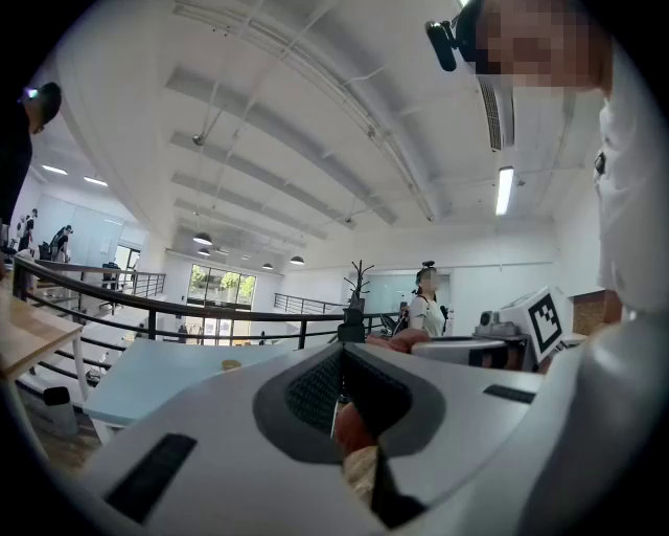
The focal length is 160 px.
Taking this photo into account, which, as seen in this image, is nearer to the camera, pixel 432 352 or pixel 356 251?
pixel 432 352

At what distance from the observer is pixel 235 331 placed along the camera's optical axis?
6.904m

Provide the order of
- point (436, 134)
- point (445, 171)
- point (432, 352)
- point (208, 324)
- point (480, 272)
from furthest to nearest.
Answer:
point (208, 324) > point (480, 272) > point (445, 171) > point (436, 134) > point (432, 352)

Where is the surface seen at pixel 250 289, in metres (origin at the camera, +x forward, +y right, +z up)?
(7.614, -4.579, -1.156)

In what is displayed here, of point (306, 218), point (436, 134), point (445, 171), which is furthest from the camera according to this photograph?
point (306, 218)

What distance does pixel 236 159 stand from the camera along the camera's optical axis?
9.233 feet

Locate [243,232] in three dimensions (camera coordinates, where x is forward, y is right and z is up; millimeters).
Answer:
(6491, -4321, 1573)

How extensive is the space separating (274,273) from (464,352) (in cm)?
853.7

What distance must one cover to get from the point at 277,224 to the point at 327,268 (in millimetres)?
2611

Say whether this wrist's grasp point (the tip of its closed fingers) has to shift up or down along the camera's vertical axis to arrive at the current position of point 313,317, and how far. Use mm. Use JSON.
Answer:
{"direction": "down", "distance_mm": 536}

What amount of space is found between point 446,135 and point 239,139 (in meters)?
3.642

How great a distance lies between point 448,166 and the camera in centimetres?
221.7

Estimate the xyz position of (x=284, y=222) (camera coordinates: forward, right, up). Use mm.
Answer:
(5346, -1885, 1600)

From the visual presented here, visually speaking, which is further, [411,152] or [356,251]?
[356,251]

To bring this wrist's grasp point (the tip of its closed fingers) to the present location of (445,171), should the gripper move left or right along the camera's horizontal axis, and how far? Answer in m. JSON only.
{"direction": "right", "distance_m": 1.994}

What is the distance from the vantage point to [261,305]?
7.587m

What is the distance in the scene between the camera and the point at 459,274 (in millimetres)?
3572

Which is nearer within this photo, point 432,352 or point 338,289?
point 432,352

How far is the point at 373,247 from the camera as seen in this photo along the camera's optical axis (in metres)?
5.208

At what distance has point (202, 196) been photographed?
3.775m

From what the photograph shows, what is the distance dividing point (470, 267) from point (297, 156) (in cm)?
489.4

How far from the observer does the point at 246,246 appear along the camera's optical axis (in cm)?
694.5

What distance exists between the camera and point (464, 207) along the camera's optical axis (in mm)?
3097

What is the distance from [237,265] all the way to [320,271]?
13.605 feet

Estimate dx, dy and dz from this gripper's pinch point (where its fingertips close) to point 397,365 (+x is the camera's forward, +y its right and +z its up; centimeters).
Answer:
(-3.7, 2.4, 0.1)

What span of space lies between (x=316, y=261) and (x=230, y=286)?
4769mm

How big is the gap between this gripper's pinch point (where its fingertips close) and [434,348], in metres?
0.091
